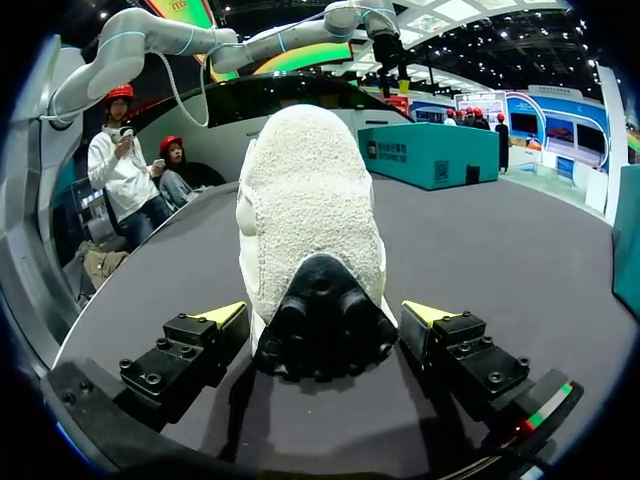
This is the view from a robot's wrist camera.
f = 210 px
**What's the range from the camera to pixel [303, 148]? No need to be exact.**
74 mm

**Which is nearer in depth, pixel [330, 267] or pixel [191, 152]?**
Pixel [330, 267]

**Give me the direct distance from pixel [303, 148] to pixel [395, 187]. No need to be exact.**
404 mm

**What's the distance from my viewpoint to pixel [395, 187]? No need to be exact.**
439 mm

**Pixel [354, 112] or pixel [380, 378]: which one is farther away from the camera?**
Pixel [354, 112]

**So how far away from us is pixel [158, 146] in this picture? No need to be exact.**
1913 mm

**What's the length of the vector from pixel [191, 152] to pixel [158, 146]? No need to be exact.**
523 mm

